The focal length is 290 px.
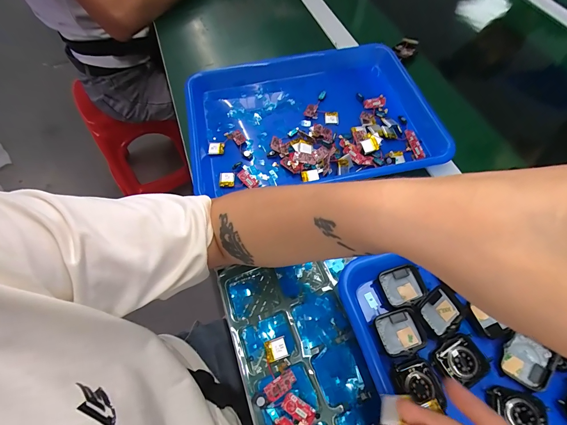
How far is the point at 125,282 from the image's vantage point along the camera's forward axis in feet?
0.686

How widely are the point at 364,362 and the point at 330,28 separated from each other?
131.1cm

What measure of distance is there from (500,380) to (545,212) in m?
0.245

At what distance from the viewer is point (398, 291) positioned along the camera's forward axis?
287 mm

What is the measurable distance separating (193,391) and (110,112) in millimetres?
895

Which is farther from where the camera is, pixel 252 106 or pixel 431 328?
pixel 252 106

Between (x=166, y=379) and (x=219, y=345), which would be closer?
(x=166, y=379)

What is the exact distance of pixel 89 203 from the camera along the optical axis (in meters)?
0.210

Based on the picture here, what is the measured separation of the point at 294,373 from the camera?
10.52 inches

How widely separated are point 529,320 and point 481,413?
0.111 m

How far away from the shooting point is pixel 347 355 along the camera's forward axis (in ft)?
0.886

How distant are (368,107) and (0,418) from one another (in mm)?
460

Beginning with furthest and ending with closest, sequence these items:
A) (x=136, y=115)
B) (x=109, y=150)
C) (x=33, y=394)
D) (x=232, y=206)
1. (x=109, y=150)
2. (x=136, y=115)
3. (x=232, y=206)
4. (x=33, y=394)

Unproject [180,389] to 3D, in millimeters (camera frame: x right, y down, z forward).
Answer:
(-103, 178, 293)

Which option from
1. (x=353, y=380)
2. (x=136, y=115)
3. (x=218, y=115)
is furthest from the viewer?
(x=136, y=115)

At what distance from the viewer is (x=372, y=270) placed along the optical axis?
285 millimetres

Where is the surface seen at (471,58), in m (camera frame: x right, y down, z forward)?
(0.704, -0.576, 1.096)

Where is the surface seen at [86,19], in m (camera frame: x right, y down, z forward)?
(-0.456, -0.446, 0.675)

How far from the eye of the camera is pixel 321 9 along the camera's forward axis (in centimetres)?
107.1

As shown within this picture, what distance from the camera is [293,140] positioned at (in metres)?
0.389

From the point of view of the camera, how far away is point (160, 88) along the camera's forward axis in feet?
2.791

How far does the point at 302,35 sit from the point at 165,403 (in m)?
0.759

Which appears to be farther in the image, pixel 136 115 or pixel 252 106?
pixel 136 115
